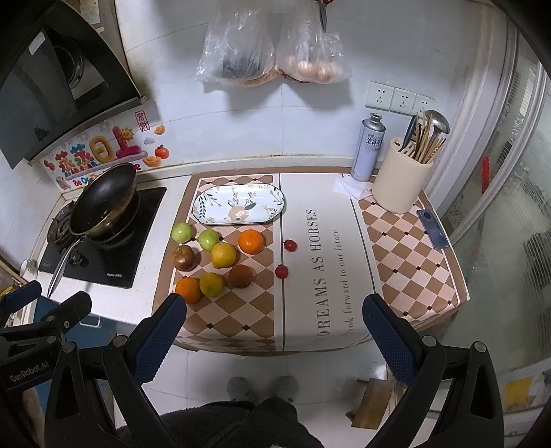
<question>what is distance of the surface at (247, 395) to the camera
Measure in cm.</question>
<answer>The surface at (247, 395) sits about 87.2 cm away.</answer>
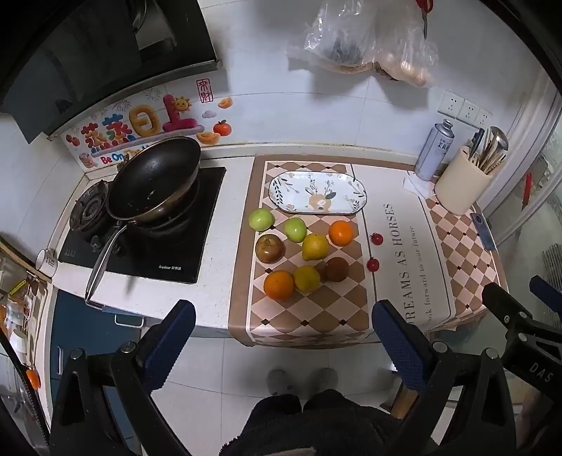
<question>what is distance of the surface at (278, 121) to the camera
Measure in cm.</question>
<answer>The surface at (278, 121) sits about 61.0 cm away.</answer>
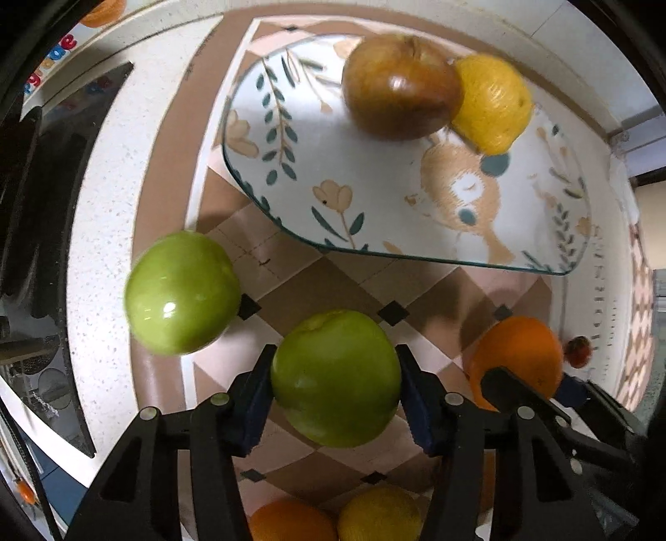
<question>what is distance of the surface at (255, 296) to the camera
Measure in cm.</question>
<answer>The surface at (255, 296) sits about 13.6 cm away.</answer>
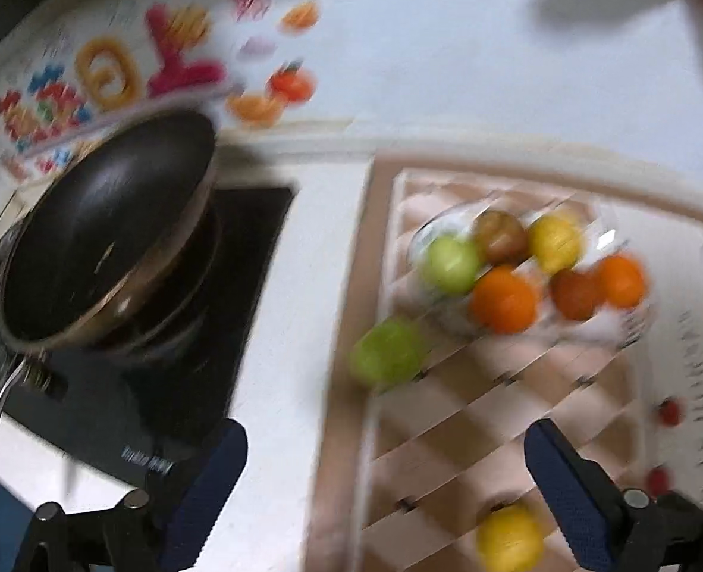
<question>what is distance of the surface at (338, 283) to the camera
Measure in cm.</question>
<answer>The surface at (338, 283) sits about 38.7 cm away.</answer>
